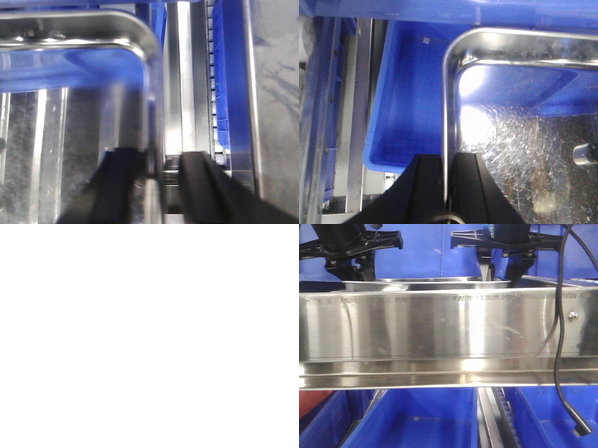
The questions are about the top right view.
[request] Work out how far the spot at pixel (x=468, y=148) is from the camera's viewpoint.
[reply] 6.3 in
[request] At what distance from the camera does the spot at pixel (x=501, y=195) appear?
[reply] 3.2 in
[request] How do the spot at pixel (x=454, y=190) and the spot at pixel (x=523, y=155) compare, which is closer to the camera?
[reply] the spot at pixel (x=454, y=190)
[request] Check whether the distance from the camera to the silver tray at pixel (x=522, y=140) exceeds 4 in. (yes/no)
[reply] yes
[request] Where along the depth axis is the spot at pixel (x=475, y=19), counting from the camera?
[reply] 6.2 in
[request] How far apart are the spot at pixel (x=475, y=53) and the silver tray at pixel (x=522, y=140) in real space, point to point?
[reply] 2.9 in
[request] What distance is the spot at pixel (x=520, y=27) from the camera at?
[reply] 6.1 in
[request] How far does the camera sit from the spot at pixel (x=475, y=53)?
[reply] 6.4 in
